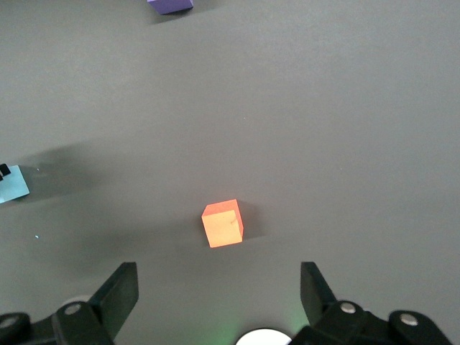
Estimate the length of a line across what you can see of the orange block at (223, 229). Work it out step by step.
Real size ≈ 8.1 cm
Edge pixels: (218, 203), (227, 245)
Size in pixels = sqrt((227 - 218)^2 + (245 - 203)^2) = 43 px
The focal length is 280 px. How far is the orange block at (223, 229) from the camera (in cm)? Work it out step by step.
Distance from the camera = focal length * real size / size in pixels = 280 * 8.1 / 43 = 52.7 cm
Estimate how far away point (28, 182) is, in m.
0.568
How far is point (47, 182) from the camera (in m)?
0.565
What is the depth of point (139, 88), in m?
0.511
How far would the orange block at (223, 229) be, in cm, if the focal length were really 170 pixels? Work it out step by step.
Distance from the camera = focal length * real size / size in pixels = 170 * 8.1 / 43 = 32.0 cm
